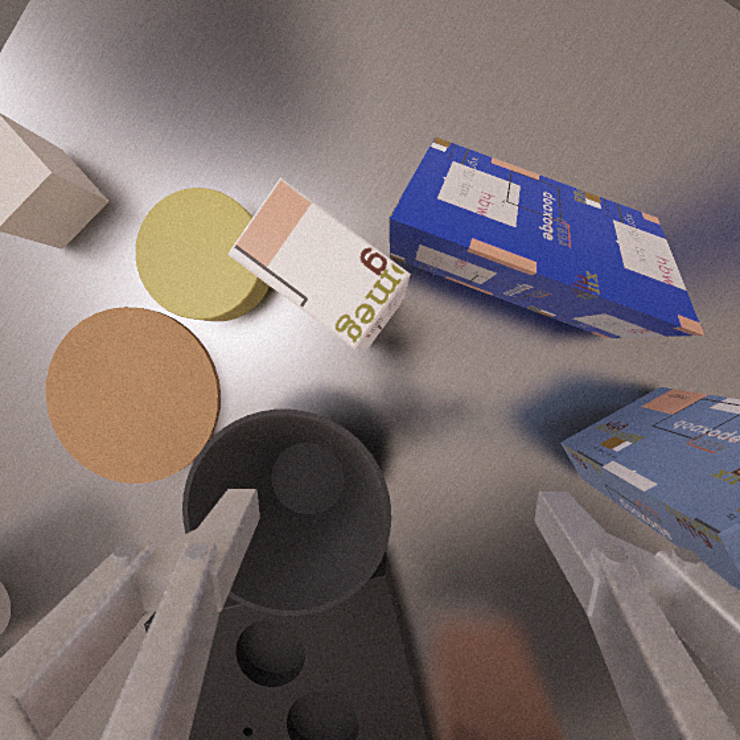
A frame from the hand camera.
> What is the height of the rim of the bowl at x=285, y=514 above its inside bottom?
45mm.
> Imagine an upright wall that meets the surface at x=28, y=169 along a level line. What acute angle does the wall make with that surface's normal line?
0 deg.
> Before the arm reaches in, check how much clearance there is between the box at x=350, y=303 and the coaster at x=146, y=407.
55mm.
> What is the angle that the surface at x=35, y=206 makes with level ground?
90 deg.
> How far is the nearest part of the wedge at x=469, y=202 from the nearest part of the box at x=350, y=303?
14mm.
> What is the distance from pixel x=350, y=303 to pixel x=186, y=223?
112mm.
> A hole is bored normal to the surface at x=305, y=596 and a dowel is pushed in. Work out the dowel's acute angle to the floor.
17 deg.
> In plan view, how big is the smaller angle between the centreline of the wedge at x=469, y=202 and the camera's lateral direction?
21 deg.
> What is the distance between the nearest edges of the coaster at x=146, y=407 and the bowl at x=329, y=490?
29mm.
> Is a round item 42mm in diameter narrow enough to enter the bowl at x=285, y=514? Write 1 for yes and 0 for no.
1
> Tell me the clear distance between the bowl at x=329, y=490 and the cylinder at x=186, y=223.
54mm.
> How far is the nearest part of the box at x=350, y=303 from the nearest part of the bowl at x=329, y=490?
32mm.
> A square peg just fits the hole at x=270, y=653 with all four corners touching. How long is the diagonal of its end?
35mm.
